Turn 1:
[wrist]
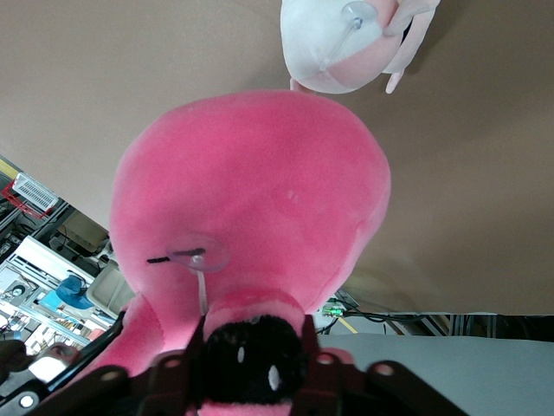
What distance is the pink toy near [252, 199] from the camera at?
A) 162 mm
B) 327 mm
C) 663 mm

A)

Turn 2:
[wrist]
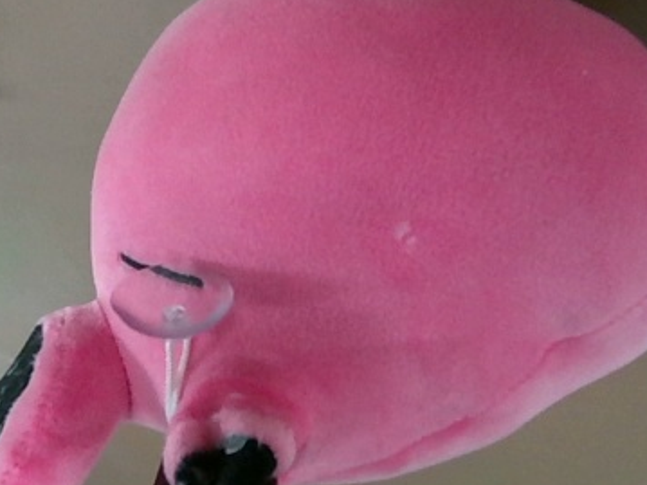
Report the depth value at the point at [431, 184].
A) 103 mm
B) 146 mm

B)

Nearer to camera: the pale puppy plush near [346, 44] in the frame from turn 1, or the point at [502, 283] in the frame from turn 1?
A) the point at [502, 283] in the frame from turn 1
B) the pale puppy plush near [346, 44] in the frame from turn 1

B)

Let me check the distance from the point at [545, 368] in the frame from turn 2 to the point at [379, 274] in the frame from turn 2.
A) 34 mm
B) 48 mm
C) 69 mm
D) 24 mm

B)

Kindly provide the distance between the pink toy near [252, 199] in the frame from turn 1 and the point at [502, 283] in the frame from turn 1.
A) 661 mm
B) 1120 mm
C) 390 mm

A)

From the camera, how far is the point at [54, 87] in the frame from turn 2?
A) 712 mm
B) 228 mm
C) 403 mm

C)

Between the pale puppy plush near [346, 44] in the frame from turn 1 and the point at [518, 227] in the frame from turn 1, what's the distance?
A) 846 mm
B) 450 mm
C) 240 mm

B)

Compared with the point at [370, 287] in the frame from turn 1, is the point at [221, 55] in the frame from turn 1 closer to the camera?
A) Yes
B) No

A)

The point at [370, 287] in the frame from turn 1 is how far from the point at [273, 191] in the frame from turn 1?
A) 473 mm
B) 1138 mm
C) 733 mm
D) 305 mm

C)

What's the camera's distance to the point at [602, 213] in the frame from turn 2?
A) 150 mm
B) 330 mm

A)

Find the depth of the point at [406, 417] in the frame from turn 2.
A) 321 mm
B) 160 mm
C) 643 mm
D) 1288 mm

B)

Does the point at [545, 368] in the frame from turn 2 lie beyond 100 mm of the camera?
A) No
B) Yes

B)

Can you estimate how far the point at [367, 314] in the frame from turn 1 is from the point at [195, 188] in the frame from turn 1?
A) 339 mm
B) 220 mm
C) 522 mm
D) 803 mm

D)

